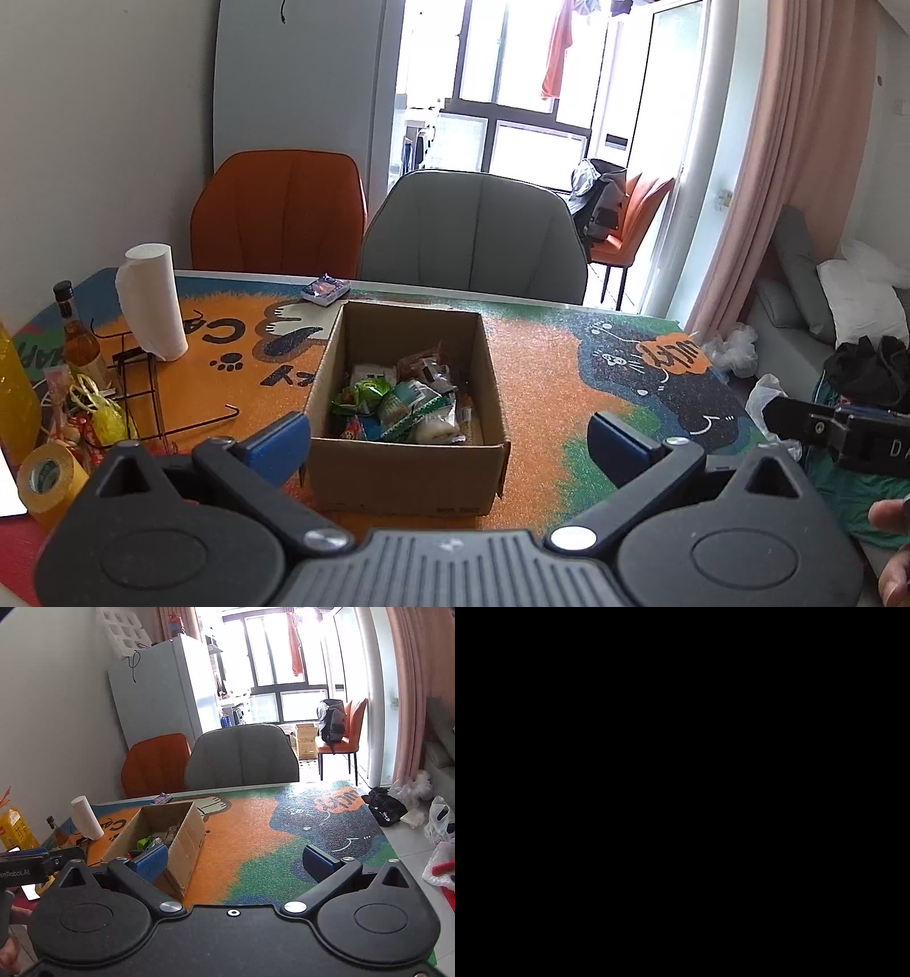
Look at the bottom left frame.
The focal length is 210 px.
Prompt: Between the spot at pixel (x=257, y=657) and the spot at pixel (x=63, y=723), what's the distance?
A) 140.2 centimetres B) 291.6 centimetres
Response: B

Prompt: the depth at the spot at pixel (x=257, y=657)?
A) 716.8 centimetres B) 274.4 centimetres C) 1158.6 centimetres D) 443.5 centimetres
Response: B

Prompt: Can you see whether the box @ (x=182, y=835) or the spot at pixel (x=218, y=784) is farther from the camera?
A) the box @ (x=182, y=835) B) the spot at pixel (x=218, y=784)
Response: B

